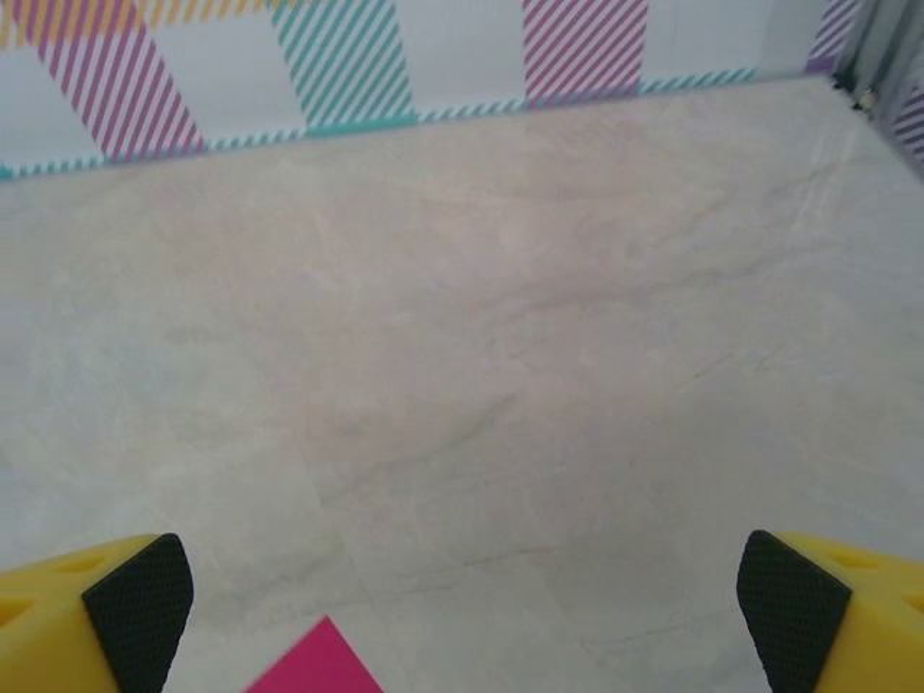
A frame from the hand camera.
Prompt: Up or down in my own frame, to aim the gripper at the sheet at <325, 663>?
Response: down

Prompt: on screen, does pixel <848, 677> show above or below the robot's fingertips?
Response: below

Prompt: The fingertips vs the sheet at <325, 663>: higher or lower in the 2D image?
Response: higher

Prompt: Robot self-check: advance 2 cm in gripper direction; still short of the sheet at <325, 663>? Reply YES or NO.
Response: YES

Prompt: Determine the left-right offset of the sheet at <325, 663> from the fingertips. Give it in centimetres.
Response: left 4.7

